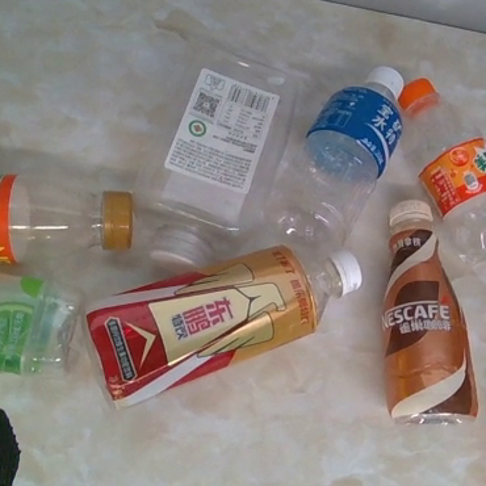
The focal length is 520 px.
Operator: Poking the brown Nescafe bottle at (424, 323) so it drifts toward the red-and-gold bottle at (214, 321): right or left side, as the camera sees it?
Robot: right
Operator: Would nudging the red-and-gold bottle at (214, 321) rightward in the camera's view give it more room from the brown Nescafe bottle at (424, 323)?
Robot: no
